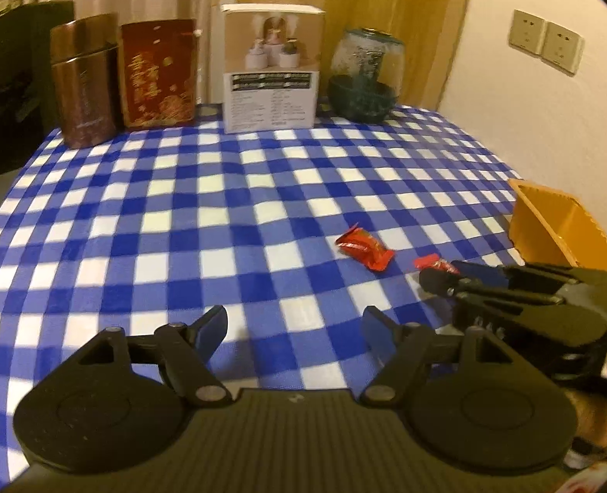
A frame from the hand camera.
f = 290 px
how far away is the spot at pixel (392, 206) from the camera in this shot
Measure in millimetres. No need to be exact.
Answer: 300 mm
Straight-line distance, the spot at pixel (414, 82) to the spot at pixel (173, 219)? Measure in millimetres. No need to be exact.
Answer: 584 mm
Which sits closer to the camera, the spot at pixel (278, 383) or the spot at pixel (173, 219), in this frame?
Answer: The spot at pixel (278, 383)
Measure the spot at pixel (278, 383) to the spot at pixel (236, 143), straight line. Measure in millimetres. No need to be exact.
Answer: 299 mm
How far into the scene is the spot at pixel (88, 272), counting from the camera? Measure in millimetres. No need to be exact.
Answer: 186 mm
